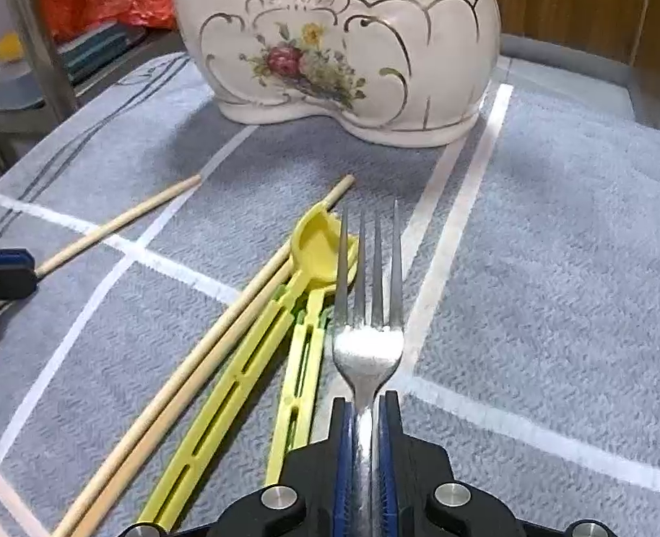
What is the true 3D distance from the stainless-steel fork at <369, 330> to the grey woven cloth at <548, 272>? Answer: About 7.3 cm
What is the distance between the camera and the grey woven cloth at <548, 272>? Answer: About 15.4 cm
Camera-to-surface at <518, 164> range? Answer: About 19.7 cm
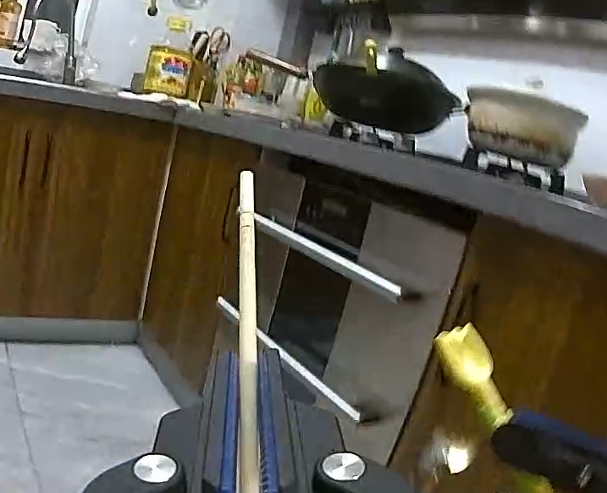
What is the true 3D distance from the surface at <317, 256> to the yellow utensil at <469, 364>? Answer: About 68.3 cm
What is the distance between the camera and the surface at <136, 380>? Answer: About 144.2 cm
Camera-to-yellow utensil at <469, 364> range? Answer: About 19.9 cm
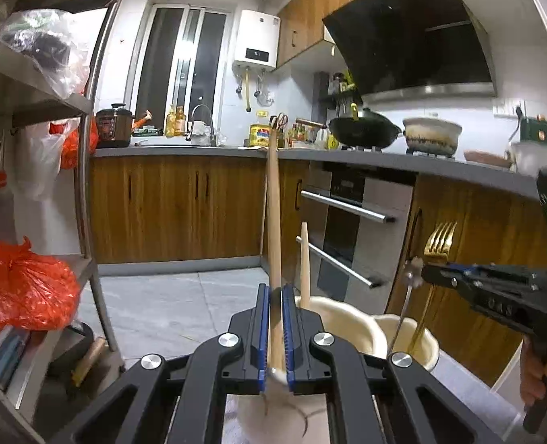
What is the true 3D distance from the surface at <133, 361> to the plain cup at <405, 330>? Answer: About 96.1 cm
What is the distance between the camera and the plain cup at <405, 330>? Answer: About 18.9 cm
Camera-to-cream ceramic cup at <280, 422> range? Answer: About 9.9 cm
